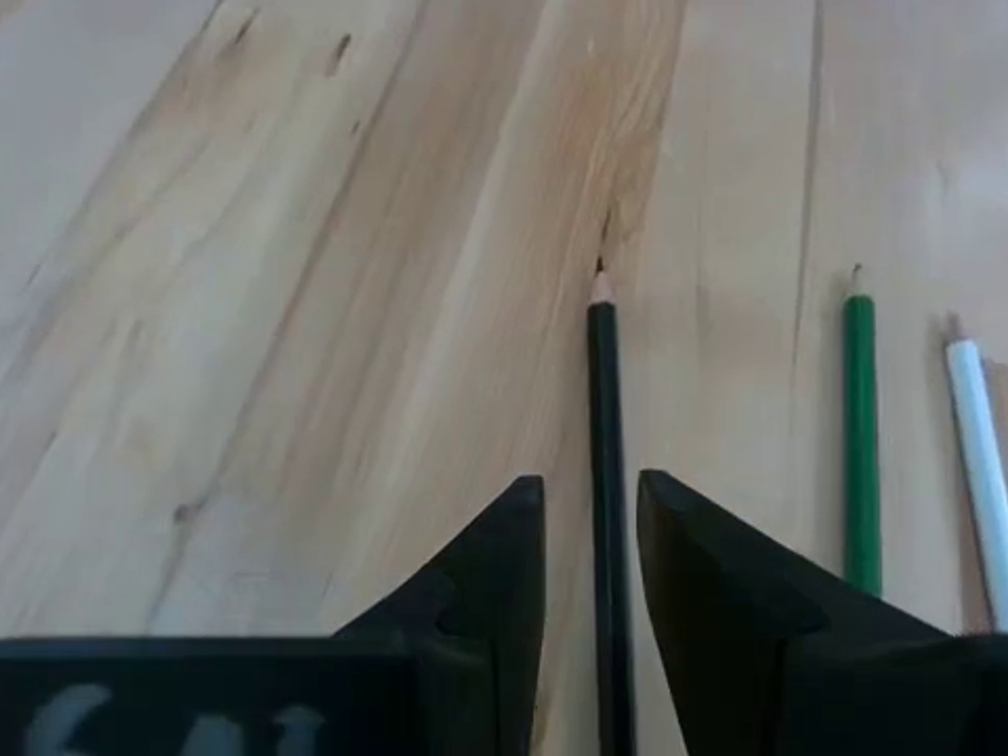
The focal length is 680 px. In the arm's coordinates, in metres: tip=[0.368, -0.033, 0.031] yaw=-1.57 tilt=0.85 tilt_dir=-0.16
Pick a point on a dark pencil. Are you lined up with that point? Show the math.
Dark pencil: at (605, 505)
Spot straight below the gripper: (545, 554)
Error right in the image ≈ 0.012 m
Error up in the image ≈ 0.010 m
Image right, in the arm's axes = (cos(yaw), sin(yaw)) = (cos(-1.57), sin(-1.57)) = (0.001, -1.000)
Image up, in the arm's axes = (-sin(yaw), cos(yaw)) = (1.000, 0.001)
Move = error right · image right + error up · image up = 0.012 · (0.001, -1.000) + 0.010 · (1.000, 0.001) = (0.010, -0.012) m
Target = tip + move = (0.368, -0.033) + (0.010, -0.012) = (0.378, -0.045) m
Length of the move = √(0.010² + (-0.012)²) = 0.016 m
Lined up (within 0.02 m)? 0.016 < 0.02, so yes
